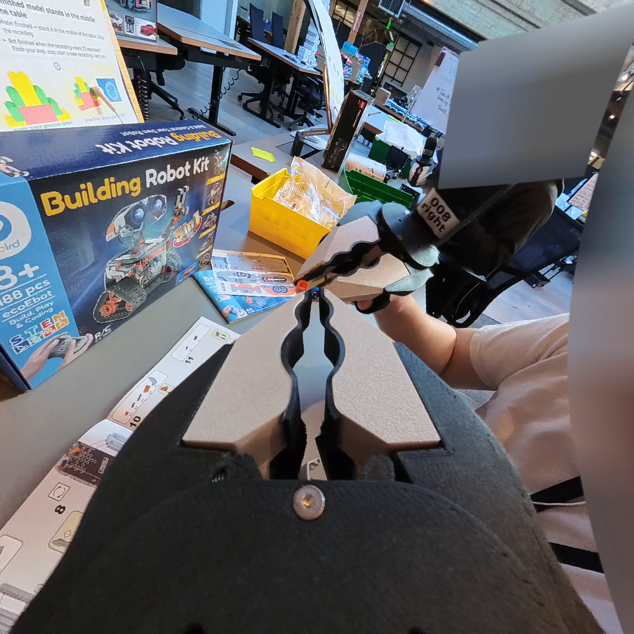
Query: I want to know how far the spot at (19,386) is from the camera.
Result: Approx. 27.2 cm.
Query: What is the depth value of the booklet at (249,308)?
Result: Approx. 47.6 cm.
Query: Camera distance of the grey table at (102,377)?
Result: Approx. 32.1 cm.
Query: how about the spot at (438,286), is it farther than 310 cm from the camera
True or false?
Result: False.
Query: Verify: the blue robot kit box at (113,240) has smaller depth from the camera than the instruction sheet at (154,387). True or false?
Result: True.
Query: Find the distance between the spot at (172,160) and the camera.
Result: Approx. 28.9 cm.
